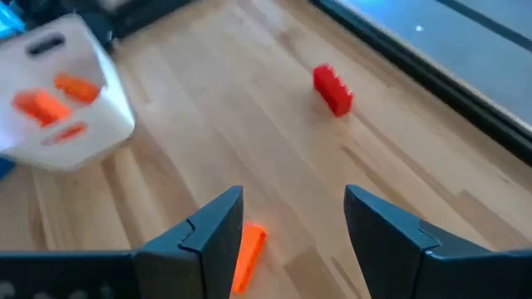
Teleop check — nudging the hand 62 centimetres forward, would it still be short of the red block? No
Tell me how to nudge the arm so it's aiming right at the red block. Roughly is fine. 6 centimetres right and 1 centimetre up.
